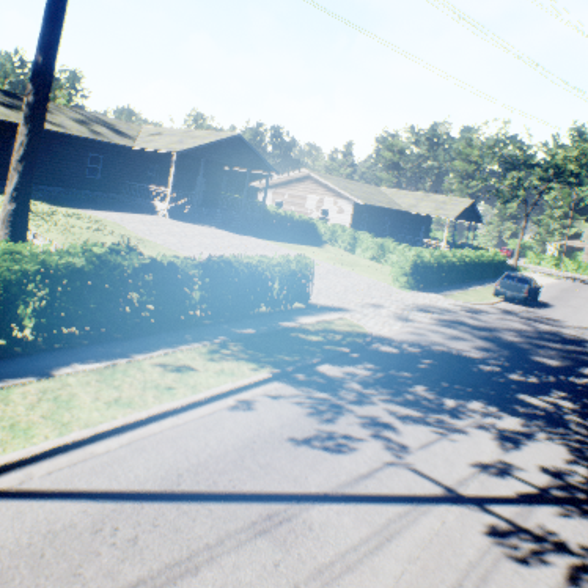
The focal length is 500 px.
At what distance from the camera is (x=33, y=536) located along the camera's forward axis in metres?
5.75

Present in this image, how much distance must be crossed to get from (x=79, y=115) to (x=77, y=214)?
1310 centimetres

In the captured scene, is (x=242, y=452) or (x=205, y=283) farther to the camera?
(x=205, y=283)

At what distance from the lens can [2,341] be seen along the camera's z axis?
10691mm

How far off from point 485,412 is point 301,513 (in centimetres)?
631

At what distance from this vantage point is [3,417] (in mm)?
7670

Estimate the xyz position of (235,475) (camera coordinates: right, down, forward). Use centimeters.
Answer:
(-85, 247, 759)

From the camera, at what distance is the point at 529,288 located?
96.6 ft

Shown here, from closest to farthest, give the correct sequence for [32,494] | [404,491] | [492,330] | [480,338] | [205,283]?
[32,494]
[404,491]
[205,283]
[480,338]
[492,330]

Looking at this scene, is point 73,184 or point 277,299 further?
point 73,184

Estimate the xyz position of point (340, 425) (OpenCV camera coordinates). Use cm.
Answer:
(82, 231, 984)

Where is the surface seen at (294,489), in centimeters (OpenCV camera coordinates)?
(-1, 262, 754)

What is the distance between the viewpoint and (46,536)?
19.0 feet

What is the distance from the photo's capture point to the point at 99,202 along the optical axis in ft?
105

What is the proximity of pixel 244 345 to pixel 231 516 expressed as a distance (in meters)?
6.58

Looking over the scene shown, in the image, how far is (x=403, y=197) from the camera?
174 feet

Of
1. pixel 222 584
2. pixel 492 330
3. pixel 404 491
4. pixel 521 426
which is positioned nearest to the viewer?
pixel 222 584

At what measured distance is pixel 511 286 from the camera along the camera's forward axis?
29.5 metres

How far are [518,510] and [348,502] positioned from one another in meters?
2.64

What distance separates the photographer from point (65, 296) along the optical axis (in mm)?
10723

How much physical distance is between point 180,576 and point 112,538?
35.6 inches

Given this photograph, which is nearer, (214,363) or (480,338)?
(214,363)

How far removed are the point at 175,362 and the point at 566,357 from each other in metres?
14.2
